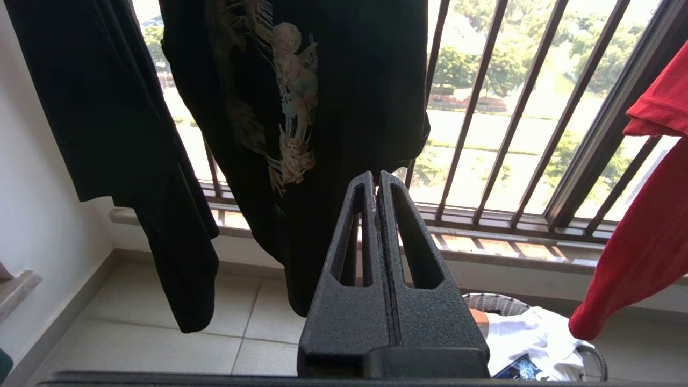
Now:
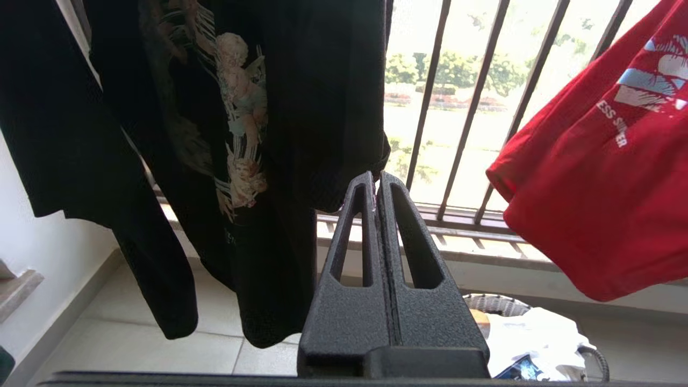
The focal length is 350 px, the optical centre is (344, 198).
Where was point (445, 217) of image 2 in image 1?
[444, 217]
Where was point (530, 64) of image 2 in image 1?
[528, 63]
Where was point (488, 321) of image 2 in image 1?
[487, 320]
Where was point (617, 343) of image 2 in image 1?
[614, 341]
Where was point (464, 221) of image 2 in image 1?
[462, 221]
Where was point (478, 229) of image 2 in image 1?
[476, 228]
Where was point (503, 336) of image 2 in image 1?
[502, 335]
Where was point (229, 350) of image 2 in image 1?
[228, 350]
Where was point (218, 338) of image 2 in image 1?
[217, 339]
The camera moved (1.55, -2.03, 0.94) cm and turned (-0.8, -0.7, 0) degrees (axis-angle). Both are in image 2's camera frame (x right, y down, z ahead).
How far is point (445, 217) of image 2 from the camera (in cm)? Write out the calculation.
In image 1: (444, 217)
Lens distortion: small
Corrected for the turn = (444, 217) rotated by (0.8, 0.7, 0) degrees = (449, 212)
Parallax in y = 212 - 217 = -5 px, too small to triangulate
Estimated depth ≈ 126.0 cm
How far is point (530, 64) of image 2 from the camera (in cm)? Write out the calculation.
In image 1: (528, 63)
Lens distortion: small
Corrected for the turn = (528, 63) rotated by (0.8, 0.7, 0) degrees = (535, 56)
Parallax in y = 56 - 64 = -8 px, too small to triangulate
Estimated depth ≈ 95.2 cm
